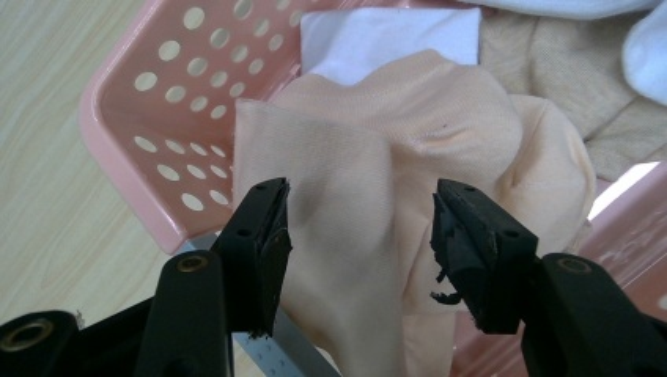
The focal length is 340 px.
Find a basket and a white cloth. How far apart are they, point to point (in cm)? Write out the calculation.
Basket: at (205, 52), depth ≈ 14.0 cm
White cloth: at (354, 40), depth ≈ 16.0 cm
Gap across the image ≈ 6.4 cm
Depth gap = 16.0 − 14.0 = 2.0 cm
Straight-line distance = √(gap across the image² + depth gap²) = √(6.4² + 2.0²) = 6.7 cm
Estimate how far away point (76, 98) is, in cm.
22.6
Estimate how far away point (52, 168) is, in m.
0.232
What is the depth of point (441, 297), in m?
0.135
